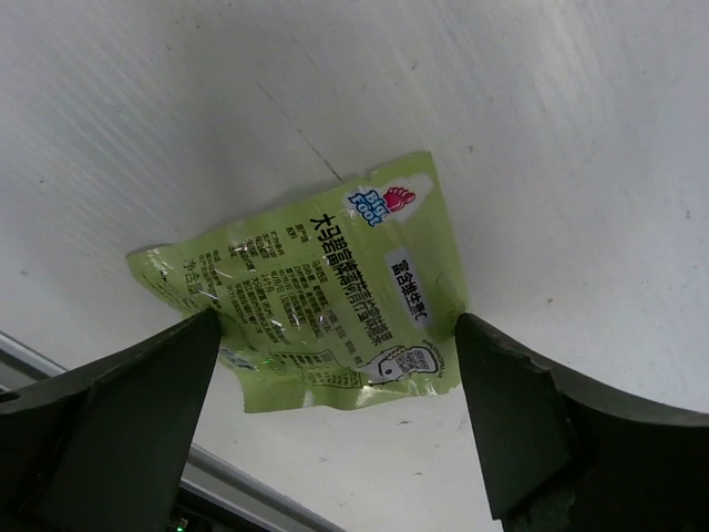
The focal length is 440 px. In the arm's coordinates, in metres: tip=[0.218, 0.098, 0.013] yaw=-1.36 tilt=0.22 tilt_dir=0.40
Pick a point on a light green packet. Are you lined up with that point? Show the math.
Light green packet: at (336, 290)
Spot straight below the gripper: (336, 320)
Error right in the picture ≈ 0.001 m
Error up in the picture ≈ 0.019 m
Picture right, in the arm's axes = (cos(yaw), sin(yaw)) = (cos(-1.36), sin(-1.36)) = (0.209, -0.978)
Picture up, in the arm's axes = (-sin(yaw), cos(yaw)) = (0.978, 0.209)
Move = error right × picture right + error up × picture up = 0.001 × (0.209, -0.978) + 0.019 × (0.978, 0.209) = (0.019, 0.003) m
Target = tip + move = (0.218, 0.098) + (0.019, 0.003) = (0.237, 0.101) m
Length of the move = √(0.019² + 0.003²) = 0.019 m
Lined up (within 0.02 m)? 0.019 < 0.02, so yes
